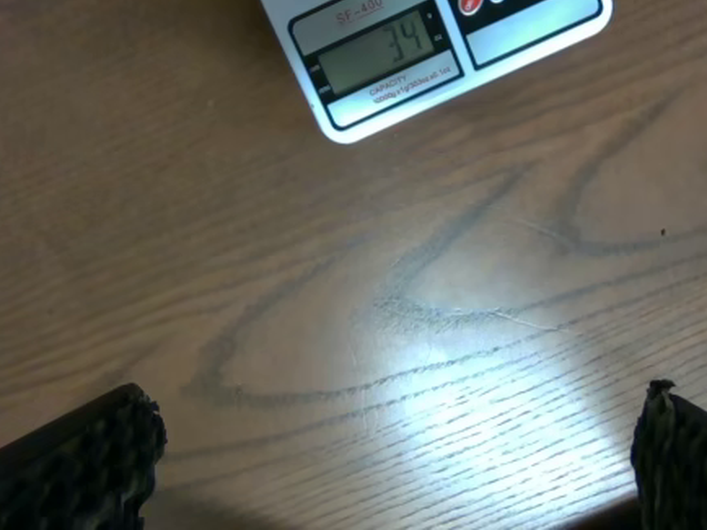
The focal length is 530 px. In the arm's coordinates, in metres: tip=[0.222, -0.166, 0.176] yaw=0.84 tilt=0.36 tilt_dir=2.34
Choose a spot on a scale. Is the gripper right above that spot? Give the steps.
Scale: at (562, 17)
Where the gripper would land: (391, 268)
Offset right in the picture ≈ 0.080 m
Offset up in the picture ≈ 0.123 m
Picture right, in the arm's axes = (cos(yaw), sin(yaw)) = (cos(0.84), sin(0.84)) = (0.667, 0.745)
Picture up, in the arm's axes = (-sin(yaw), cos(yaw)) = (-0.745, 0.667)
Move = offset right * picture right + offset up * picture up = 0.080 * (0.667, 0.745) + 0.123 * (-0.745, 0.667) = (-0.038, 0.142) m
New position = tip + move = (0.222, -0.166) + (-0.038, 0.142) = (0.184, -0.024) m
Length of the move = sqrt((-0.038)^2 + 0.142^2) = 0.147 m
Lined up (within 0.02 m)? 0.147 >= 0.02, so no
